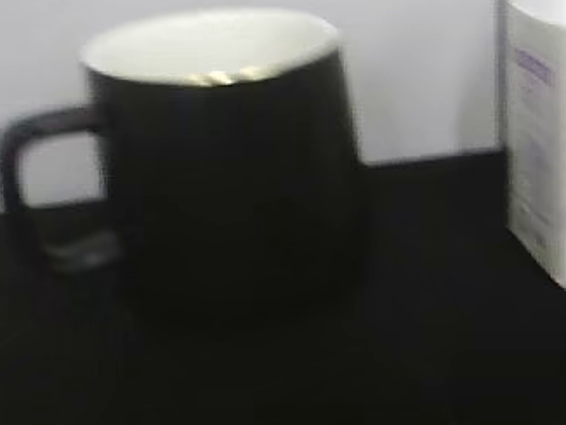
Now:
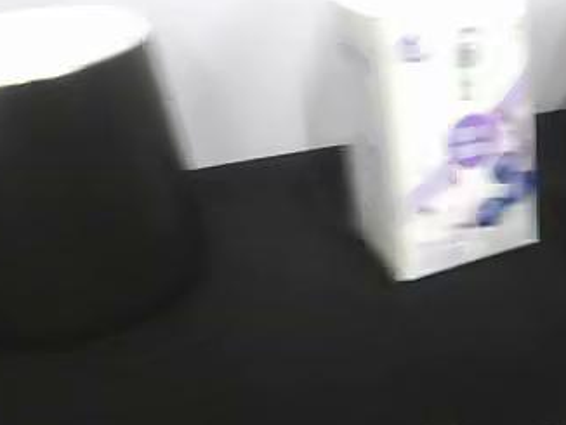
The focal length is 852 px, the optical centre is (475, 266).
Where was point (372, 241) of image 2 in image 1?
[529, 246]
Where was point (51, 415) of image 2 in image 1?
[238, 393]
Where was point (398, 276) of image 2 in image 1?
[559, 283]
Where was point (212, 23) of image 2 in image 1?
[380, 28]
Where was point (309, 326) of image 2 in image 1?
[472, 327]
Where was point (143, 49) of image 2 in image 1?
[338, 54]
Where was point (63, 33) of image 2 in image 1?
[254, 35]
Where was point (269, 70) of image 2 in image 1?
[428, 75]
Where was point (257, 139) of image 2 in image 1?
[411, 142]
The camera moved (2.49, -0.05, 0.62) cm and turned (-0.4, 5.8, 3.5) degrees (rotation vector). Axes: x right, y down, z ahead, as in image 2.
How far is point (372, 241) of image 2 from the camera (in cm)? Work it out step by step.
Same point in image 1: (529, 246)
Lens distortion: small
Corrected for the turn = (529, 246) rotated by (0.4, -5.8, -3.5) degrees = (441, 239)
Disparity in x = 441 - 372 = 69 px
Pixels from centre = 441 - 475 = -34 px
Depth = (focal length · move right - pixels from centre · move ahead) / disparity = (852 · 2.49 - (-34) · 0.62) / 69 = (2121.48 - (-21.08)) / 69 = 2142.56 / 69 = 31.1 cm
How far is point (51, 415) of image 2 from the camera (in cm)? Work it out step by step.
Same point in image 1: (238, 393)
Lens distortion: small
Corrected for the turn = (238, 393) rotated by (0.4, -5.8, -3.5) degrees = (151, 408)
Disparity in x = 151 - 51 = 100 px
Pixels from centre = 151 - 475 = -324 px
Depth = (focal length · move right - pixels from centre · move ahead) / disparity = (852 · 2.49 - (-324) · 0.62) / 100 = (2121.48 - (-200.88)) / 100 = 2322.36 / 100 = 23.2 cm
